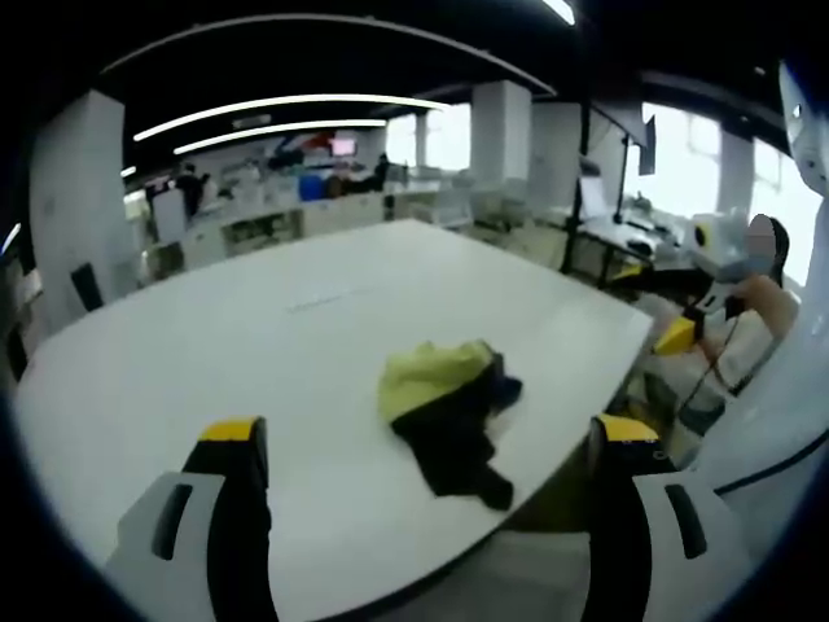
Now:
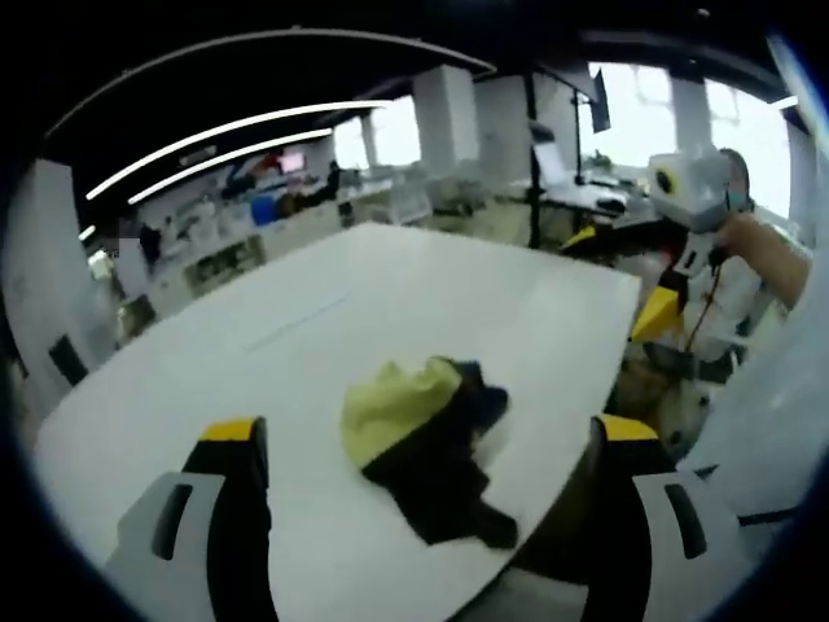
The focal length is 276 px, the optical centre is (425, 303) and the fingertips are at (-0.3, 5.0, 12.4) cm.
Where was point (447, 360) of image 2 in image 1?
[482, 343]
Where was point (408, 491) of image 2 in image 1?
[426, 448]
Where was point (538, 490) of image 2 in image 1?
[536, 467]
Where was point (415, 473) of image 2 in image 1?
[434, 434]
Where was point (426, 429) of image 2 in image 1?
[454, 395]
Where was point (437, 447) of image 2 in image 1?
[456, 416]
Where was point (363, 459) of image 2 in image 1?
[394, 413]
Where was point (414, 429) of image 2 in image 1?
[445, 394]
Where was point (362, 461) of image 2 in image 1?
[392, 415]
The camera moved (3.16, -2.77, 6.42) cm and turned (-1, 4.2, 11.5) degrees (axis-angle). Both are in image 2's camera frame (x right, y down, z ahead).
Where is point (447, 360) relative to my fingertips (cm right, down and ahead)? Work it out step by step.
In image 1: (482, 343)
Lens distortion: small
With the camera's turn undone = (482, 343) rotated by (1, -4.2, -11.5) degrees = (467, 328)
Shift in y = 328 - 360 = -32 px
Pixels from centre = 328 - 303 = 25 px
Depth = (focal length * move down - pixels from centre * move ahead) / shift = (276 * (-2.77) - 25 * 6.42) / (-32) = (-764.52 - 160.5) / (-32) = -925.02 / (-32) = 28.9 cm
Right of the camera = (x - centre x) * depth / focal length = (447 - 425) * 28.9 / 276 = 2.3 cm
Down from the camera = (y - centre y) * depth / focal length = (360 - 303) * 28.9 / 276 = 6.0 cm
Offset = (right, down, depth) - fingertips = (2.3, 6.0, 28.9) - (-0.3, 5.0, 12.4) = (2.6, 1.0, 16.5) cm
Would closing now pinch that exact spot? no
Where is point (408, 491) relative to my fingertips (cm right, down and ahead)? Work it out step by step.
In image 1: (426, 448)
Lens distortion: too large to triangulate
Estimated depth ~ 23.3 cm
Right of the camera ~ -1.7 cm
Down from the camera ~ 19.1 cm
Offset = (right, down, depth) - fingertips = (-1.7, 19.1, 23.3) - (-0.3, 5.0, 12.4) = (-1.4, 14.1, 10.9) cm
Would closing now pinch that exact spot? no
